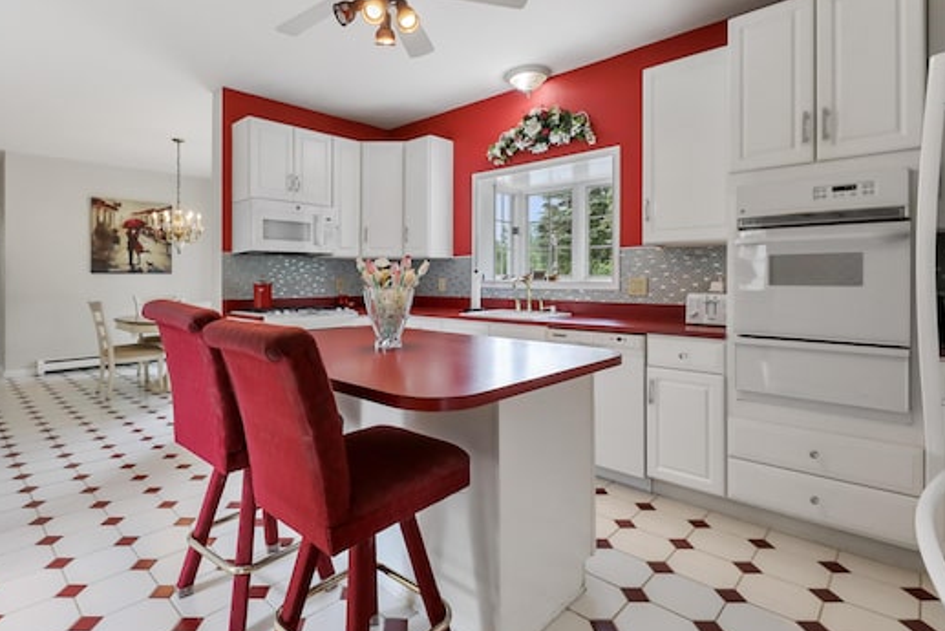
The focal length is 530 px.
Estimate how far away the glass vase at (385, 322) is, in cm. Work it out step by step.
Opposite edges: (388, 286), (388, 350)
Actual span ≈ 24.6 cm
Span in pixels = 350 - 286 = 64 px
Distance = focal length × actual span / span in pixels = 530 × 24.6 / 64 = 203.7 cm
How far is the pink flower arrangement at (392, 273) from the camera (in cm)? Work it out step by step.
Opposite edges: (356, 267), (429, 267)
Actual span ≈ 27.8 cm
Span in pixels = 429 - 356 = 73 px
Distance = focal length × actual span / span in pixels = 530 × 27.8 / 73 = 201.8 cm
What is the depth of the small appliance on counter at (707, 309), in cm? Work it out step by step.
Opposite edges: (685, 309), (725, 309)
Actual span ≈ 22.7 cm
Span in pixels = 725 - 685 = 40 px
Distance = focal length × actual span / span in pixels = 530 × 22.7 / 40 = 300.8 cm
